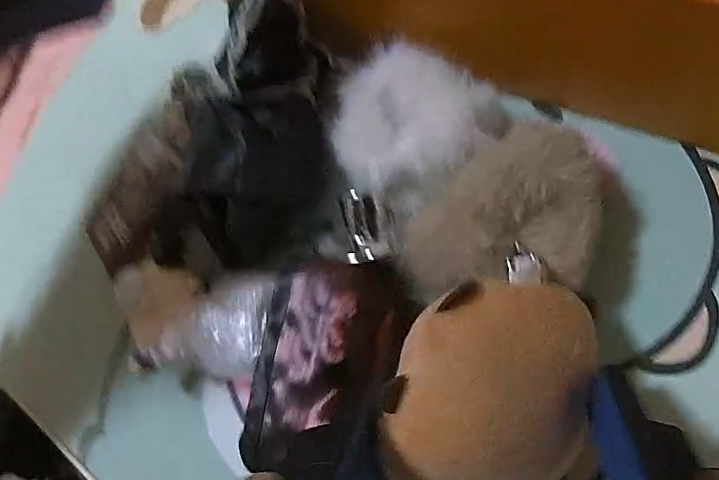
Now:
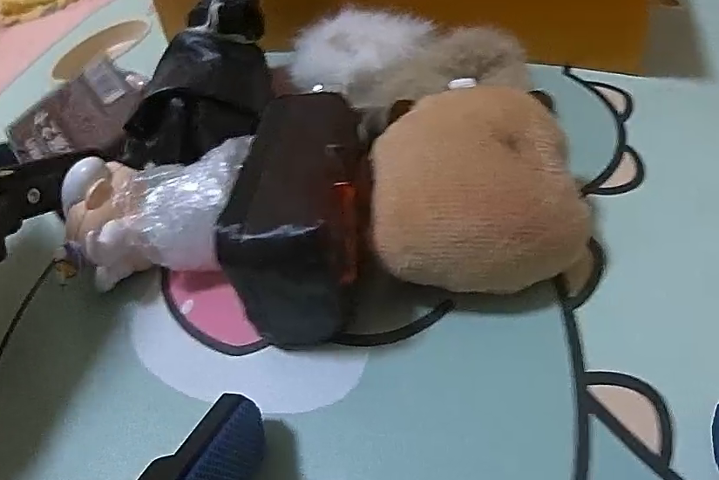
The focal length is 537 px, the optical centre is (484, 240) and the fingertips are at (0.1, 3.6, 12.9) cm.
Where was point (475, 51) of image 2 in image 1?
[525, 183]
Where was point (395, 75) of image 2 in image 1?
[428, 206]
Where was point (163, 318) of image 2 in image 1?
[228, 405]
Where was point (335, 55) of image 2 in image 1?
[378, 129]
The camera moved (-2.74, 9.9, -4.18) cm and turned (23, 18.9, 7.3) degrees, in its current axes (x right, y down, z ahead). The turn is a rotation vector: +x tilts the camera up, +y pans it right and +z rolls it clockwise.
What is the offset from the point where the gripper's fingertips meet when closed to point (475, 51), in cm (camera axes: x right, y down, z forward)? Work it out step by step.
Same point in image 1: (525, 183)
Lens distortion: small
With the camera's turn undone = (525, 183) rotated by (-23, -18.9, -7.3) degrees = (347, 414)
Parallax in y = 414 - 51 = 363 px
Pixels from centre = 414 - 240 = 174 px
Depth = (focal length * move down - pixels from centre * move ahead) / parallax = (537 * 9.9 - 174 * (-4.18)) / 363 = (5316.3 - (-727.32)) / 363 = 6043.62 / 363 = 16.6 cm
Right of the camera ~ -0.3 cm
Down from the camera ~ -6.2 cm
Offset = (right, down, depth) - fingertips = (-0.3, -6.2, 16.6) - (0.1, 3.6, 12.9) = (-0.4, -9.8, 3.7) cm
Between the fingers? no
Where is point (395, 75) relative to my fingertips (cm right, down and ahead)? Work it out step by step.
Same point in image 1: (428, 206)
Lens distortion: small
With the camera's turn undone = (428, 206) rotated by (-23, -18.9, -7.3) degrees = (234, 460)
Parallax in y = 460 - 75 = 385 px
Pixels from centre = 460 - 240 = 220 px
Depth = (focal length * move down - pixels from centre * move ahead) / parallax = (537 * 9.9 - 220 * (-4.18)) / 385 = (5316.3 - (-919.6)) / 385 = 6235.9 / 385 = 16.2 cm
Right of the camera ~ -2.8 cm
Down from the camera ~ -5.2 cm
Offset = (right, down, depth) - fingertips = (-2.8, -5.2, 16.2) - (0.1, 3.6, 12.9) = (-2.9, -8.8, 3.3) cm
Between the fingers? no
